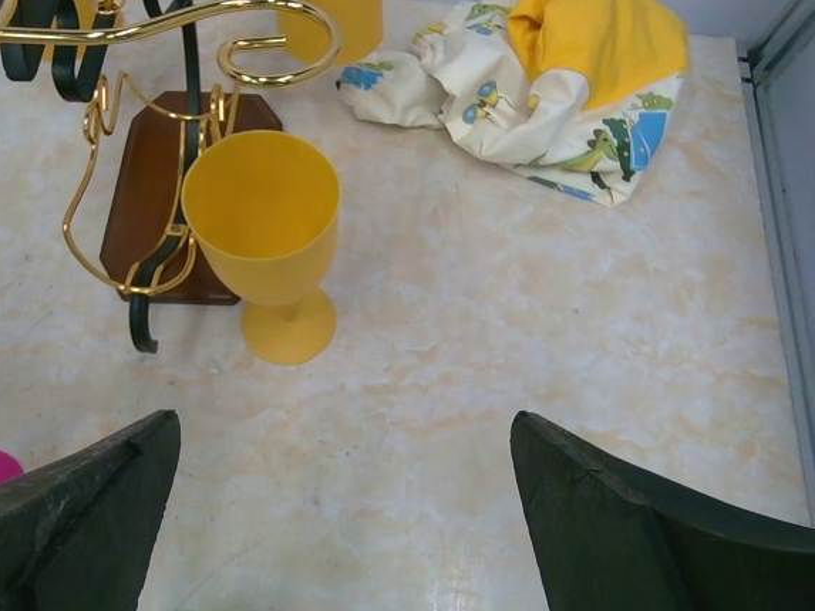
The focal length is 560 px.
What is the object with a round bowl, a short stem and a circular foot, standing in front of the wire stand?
It is a plastic-looking goblet.
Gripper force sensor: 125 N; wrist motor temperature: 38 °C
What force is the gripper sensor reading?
125 N
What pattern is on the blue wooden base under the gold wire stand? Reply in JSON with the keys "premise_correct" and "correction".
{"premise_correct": false, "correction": "The base under the gold wire stand is brown, not blue, and it looks plain."}
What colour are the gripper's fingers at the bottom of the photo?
Black or very dark
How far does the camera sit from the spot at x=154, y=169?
478 mm
